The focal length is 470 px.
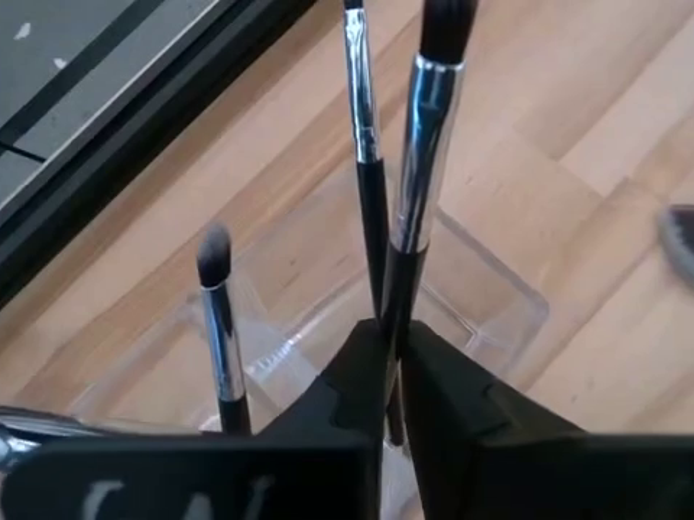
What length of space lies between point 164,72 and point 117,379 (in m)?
0.130

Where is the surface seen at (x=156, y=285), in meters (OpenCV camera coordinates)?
(-0.079, 0.011, 0.195)

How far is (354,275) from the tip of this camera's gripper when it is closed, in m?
0.078

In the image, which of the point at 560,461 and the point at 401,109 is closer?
the point at 560,461

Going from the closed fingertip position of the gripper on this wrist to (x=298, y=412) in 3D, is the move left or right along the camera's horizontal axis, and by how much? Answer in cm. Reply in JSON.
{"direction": "left", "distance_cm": 1.8}

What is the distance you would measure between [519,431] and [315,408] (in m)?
0.027

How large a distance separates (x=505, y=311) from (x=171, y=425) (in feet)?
0.446

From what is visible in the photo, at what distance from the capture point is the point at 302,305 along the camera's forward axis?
0.185 meters

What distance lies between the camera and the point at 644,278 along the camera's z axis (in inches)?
6.74

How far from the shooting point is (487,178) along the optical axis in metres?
0.188

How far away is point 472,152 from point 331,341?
9.5 centimetres

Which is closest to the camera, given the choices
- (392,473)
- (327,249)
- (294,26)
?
(392,473)

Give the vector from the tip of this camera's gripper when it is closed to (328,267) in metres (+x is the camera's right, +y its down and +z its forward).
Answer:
(-0.018, -0.017, 0.078)

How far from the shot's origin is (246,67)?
214 mm

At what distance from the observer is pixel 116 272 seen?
0.199 metres

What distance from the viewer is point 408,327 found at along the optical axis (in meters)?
0.098

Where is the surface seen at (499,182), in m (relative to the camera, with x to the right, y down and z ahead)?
(0.061, -0.031, 0.186)

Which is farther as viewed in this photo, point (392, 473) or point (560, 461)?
point (392, 473)

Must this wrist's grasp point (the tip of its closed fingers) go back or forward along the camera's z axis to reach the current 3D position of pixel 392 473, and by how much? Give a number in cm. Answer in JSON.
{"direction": "forward", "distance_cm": 5.8}

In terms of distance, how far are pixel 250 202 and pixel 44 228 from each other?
8.7 centimetres

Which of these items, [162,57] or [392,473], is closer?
[392,473]

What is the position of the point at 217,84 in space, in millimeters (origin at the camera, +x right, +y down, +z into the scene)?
(-58, -79, 210)

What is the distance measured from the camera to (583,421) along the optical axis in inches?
6.43

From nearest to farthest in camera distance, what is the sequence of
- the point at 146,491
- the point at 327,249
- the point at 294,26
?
the point at 146,491 < the point at 327,249 < the point at 294,26

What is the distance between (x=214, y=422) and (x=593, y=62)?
8.32 inches

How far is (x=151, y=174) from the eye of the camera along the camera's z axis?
207 mm

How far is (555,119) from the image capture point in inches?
7.45
